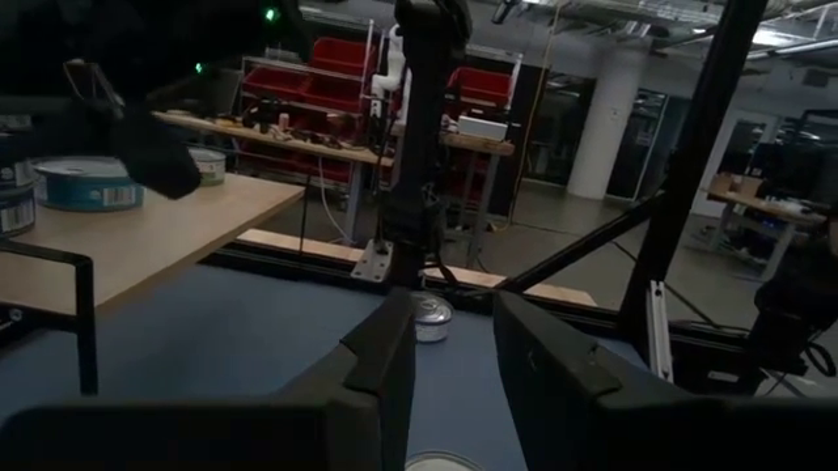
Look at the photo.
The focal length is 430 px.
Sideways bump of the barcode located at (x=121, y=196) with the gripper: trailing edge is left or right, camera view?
right
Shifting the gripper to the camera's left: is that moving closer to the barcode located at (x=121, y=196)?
yes
